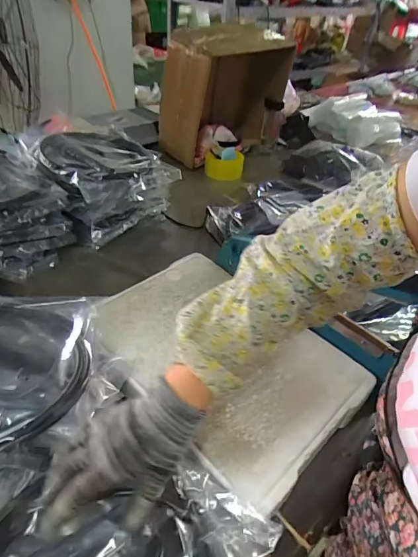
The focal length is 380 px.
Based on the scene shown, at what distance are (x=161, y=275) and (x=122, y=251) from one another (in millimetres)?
164

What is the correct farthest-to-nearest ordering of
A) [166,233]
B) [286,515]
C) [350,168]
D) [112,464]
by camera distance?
1. [350,168]
2. [166,233]
3. [286,515]
4. [112,464]

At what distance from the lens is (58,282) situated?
752 millimetres

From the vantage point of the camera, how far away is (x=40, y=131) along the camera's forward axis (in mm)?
892

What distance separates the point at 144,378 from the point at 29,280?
349 mm

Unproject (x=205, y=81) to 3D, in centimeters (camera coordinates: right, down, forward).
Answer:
(-1.1, -57.8, 111.5)

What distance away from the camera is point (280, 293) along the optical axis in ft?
1.193

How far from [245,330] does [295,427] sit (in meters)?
0.221

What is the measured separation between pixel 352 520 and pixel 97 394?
32.6 centimetres

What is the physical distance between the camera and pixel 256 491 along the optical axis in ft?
1.432

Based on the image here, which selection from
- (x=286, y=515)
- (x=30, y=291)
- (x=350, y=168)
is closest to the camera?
(x=286, y=515)

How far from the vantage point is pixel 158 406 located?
34.3 centimetres

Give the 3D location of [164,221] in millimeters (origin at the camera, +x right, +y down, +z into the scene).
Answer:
(-111, -141, 948)

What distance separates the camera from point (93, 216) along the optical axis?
81.0 cm

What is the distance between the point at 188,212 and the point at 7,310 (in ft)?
2.045

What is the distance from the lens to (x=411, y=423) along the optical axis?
0.756 ft

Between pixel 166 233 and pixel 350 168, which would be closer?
pixel 166 233

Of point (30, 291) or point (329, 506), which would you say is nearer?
point (329, 506)

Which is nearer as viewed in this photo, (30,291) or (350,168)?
(30,291)

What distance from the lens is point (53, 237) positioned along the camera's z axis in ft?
2.564

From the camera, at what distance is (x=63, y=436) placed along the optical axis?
41.7 centimetres

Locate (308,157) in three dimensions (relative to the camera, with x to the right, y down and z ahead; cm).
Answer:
(31.3, -38.1, 119.2)

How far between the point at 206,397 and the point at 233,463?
0.527ft
